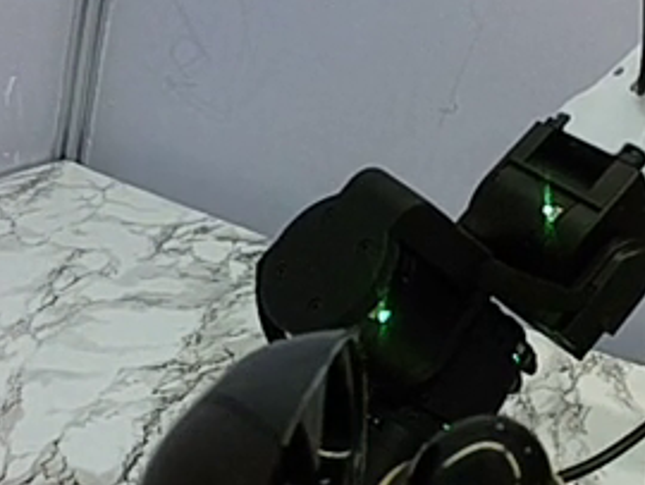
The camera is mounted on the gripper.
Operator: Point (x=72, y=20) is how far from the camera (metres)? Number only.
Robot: 0.918
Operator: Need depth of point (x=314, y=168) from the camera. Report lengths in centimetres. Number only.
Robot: 87.3
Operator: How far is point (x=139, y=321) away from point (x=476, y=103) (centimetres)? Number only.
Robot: 39.0
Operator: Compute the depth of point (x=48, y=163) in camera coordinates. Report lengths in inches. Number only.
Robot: 35.8
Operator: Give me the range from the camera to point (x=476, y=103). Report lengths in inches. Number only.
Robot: 30.9
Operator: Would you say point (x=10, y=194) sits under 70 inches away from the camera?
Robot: Yes
